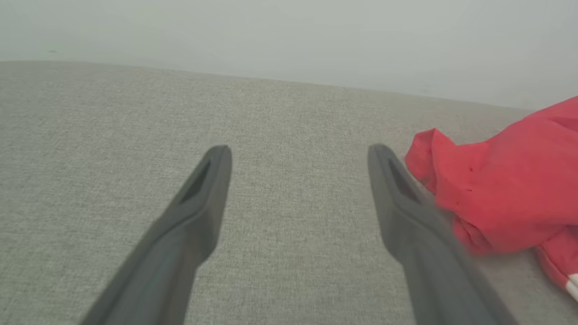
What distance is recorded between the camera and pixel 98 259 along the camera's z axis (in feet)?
0.664

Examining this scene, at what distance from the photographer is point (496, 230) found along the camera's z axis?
0.628 ft

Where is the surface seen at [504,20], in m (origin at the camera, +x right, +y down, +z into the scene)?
(0.346, -0.229, 0.514)

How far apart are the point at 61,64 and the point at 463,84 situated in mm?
605

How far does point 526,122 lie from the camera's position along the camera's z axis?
26.5 centimetres

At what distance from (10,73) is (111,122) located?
18.1 centimetres

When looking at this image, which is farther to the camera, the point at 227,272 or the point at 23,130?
the point at 23,130

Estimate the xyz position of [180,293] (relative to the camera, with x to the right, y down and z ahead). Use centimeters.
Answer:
(-2.2, 2.6, 7.3)

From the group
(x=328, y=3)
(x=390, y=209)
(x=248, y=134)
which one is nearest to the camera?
(x=390, y=209)

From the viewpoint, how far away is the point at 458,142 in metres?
0.326

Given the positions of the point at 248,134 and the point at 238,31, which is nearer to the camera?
the point at 248,134

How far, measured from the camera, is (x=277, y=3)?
50.9 cm

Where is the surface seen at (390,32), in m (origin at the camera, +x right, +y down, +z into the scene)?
(0.163, -0.208, 0.532)

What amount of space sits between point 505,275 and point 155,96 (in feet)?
1.100

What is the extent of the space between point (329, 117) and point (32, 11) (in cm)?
50.7

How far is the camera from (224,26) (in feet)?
1.749

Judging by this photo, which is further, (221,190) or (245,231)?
(245,231)

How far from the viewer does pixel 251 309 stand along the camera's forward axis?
187mm

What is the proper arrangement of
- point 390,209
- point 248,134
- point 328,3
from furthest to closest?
point 328,3 → point 248,134 → point 390,209

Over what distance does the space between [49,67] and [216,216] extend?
0.425 m

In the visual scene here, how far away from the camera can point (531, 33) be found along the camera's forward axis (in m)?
0.526

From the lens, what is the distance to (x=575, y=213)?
19.9 cm

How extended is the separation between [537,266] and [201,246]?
233mm
